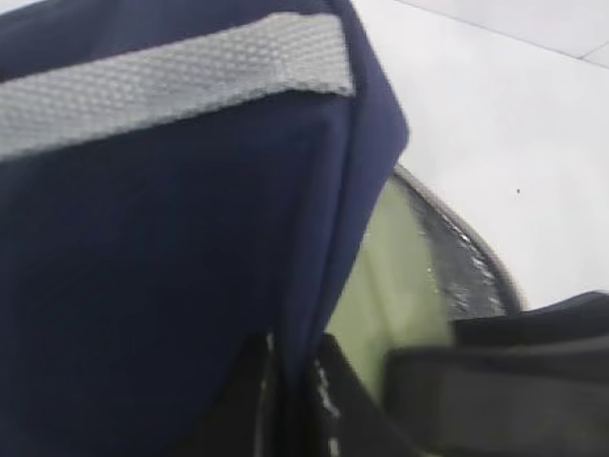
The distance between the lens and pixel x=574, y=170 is 25.5 in.
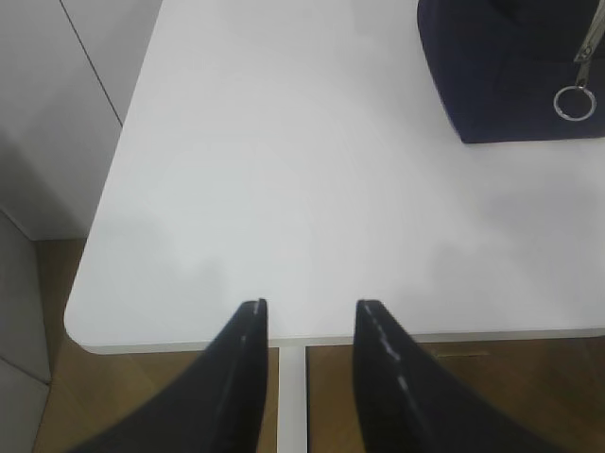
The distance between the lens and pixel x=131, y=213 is 15.3 in.
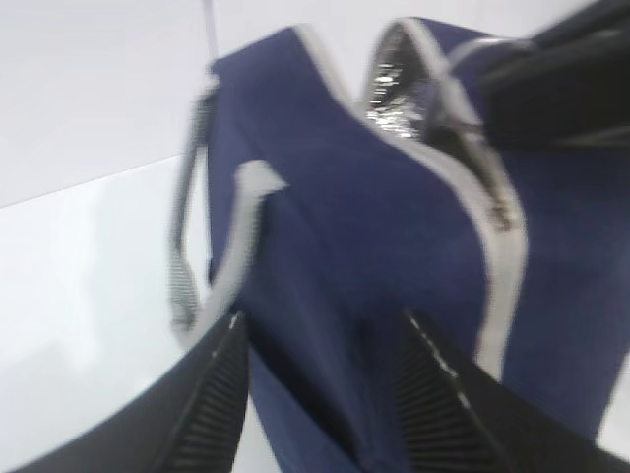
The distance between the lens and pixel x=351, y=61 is 23.4 in.
